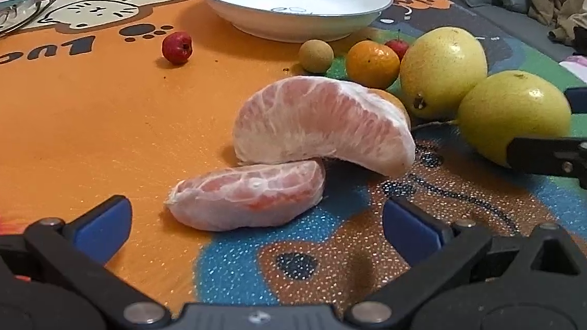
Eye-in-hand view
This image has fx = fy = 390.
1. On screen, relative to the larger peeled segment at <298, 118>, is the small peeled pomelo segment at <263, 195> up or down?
down
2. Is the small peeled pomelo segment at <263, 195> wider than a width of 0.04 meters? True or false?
false
